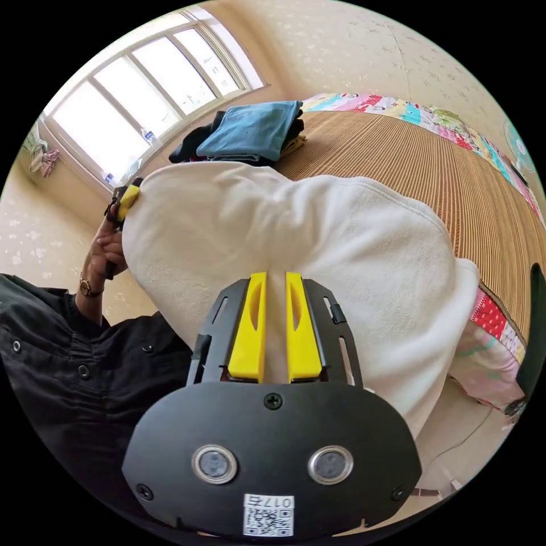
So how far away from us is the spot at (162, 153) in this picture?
About 96.0 cm.
